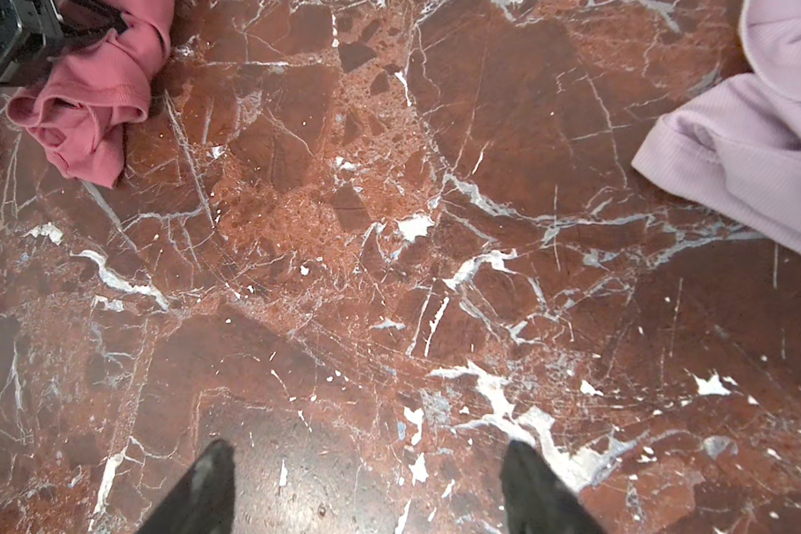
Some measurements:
With respect to the fingers, the red cloth at (77, 110) is located on the left.
Depth-wise, along the approach, the red cloth at (77, 110) lies in front of the fingers by 300mm.
